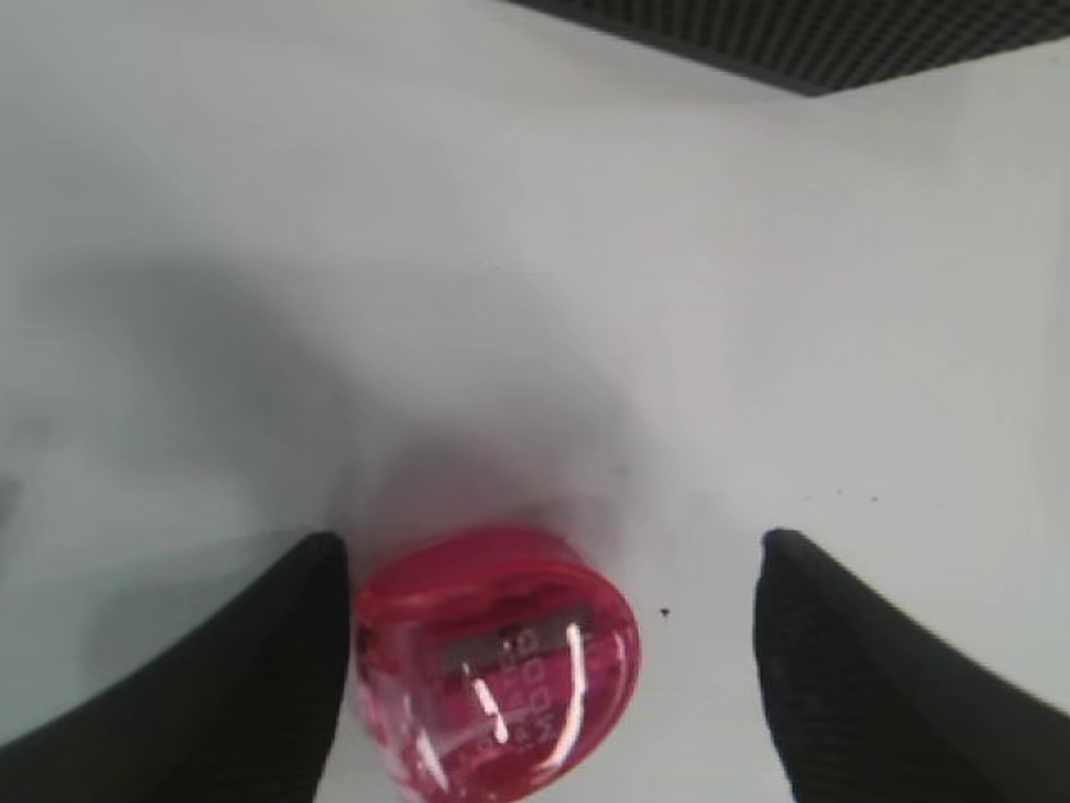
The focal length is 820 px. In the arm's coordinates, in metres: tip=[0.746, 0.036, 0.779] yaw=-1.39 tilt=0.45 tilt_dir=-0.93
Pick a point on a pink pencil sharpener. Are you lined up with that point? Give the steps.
Pink pencil sharpener: pixel (497, 661)
Where the gripper would land: (551, 591)
Error right in the picture ≈ -0.009 m
Error up in the picture ≈ -0.007 m
Picture right, in the arm's axes = (cos(yaw), sin(yaw)) = (cos(-1.39), sin(-1.39)) = (0.180, -0.984)
Picture up, in the arm's axes = (-sin(yaw), cos(yaw)) = (0.984, 0.180)
Move = error right × picture right + error up × picture up = -0.009 × (0.180, -0.984) + (-0.007) × (0.984, 0.180) = (-0.009, 0.008) m
New position = tip + move = (0.746, 0.036) + (-0.009, 0.008) = (0.737, 0.044) m
Distance to move = √((-0.009)² + 0.008²) = 0.012 m
Lined up (within 0.02 m)? 0.012 < 0.02, so yes
